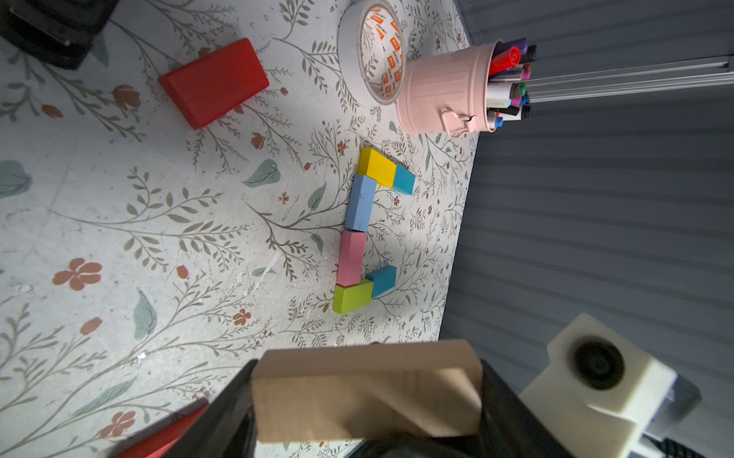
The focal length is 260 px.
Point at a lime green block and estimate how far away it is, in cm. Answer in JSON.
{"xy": [353, 296], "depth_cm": 31.2}
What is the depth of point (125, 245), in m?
0.149
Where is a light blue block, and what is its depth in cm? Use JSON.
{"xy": [365, 185], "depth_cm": 29.7}
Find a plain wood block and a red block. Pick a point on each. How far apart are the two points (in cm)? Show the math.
Plain wood block: pixel (371, 392), depth ≈ 7.9 cm
Red block: pixel (220, 80), depth ≈ 16.1 cm
Offset in the image plane ≈ 16.3 cm
Depth offset = 16.1 - 7.9 = 8.2 cm
Straight-line distance = √(offset in the image plane² + depth offset²) = √(16.3² + 8.2²) = 18.2 cm
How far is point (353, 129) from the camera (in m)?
0.287
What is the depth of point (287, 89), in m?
0.215
